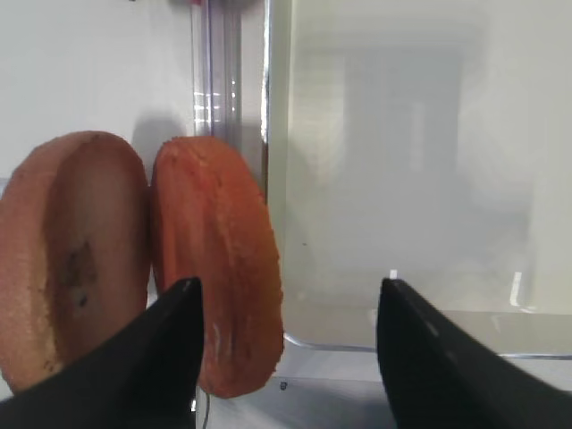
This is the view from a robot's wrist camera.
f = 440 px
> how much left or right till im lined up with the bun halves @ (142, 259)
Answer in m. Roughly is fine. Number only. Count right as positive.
-0.06
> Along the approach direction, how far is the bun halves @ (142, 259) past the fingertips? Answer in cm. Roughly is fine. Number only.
6
